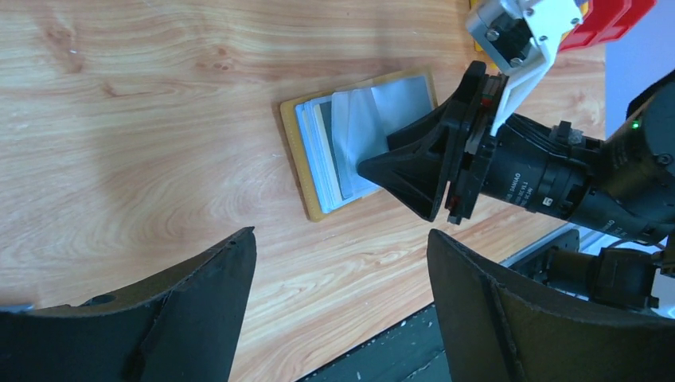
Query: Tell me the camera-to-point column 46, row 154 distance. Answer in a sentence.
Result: Point column 46, row 154 is at a depth of 198 mm.
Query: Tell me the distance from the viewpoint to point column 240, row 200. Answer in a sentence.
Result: Point column 240, row 200 lies at roughly 265 mm from the camera.
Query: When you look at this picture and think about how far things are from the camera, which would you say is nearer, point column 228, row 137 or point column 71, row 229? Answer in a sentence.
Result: Of point column 228, row 137 and point column 71, row 229, the camera is closer to point column 71, row 229.
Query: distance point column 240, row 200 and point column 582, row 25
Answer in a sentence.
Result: From point column 240, row 200 to point column 582, row 25 it is 537 mm.
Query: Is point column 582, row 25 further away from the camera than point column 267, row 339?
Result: yes
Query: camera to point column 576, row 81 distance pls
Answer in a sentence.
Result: Point column 576, row 81 has a depth from the camera of 561 mm.
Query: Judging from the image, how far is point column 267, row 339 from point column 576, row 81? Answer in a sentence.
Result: A string stretched from point column 267, row 339 to point column 576, row 81 would measure 608 mm.
